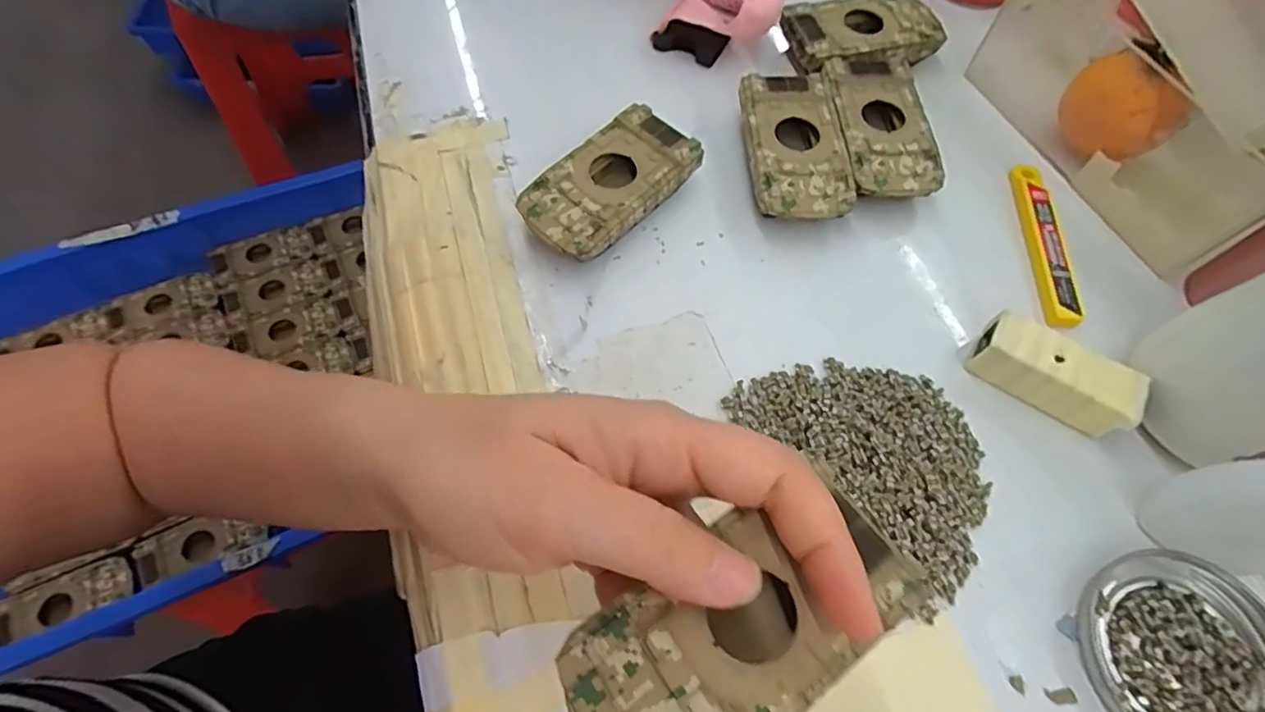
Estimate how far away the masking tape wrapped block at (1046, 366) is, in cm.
27.9
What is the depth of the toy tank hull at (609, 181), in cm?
32.0
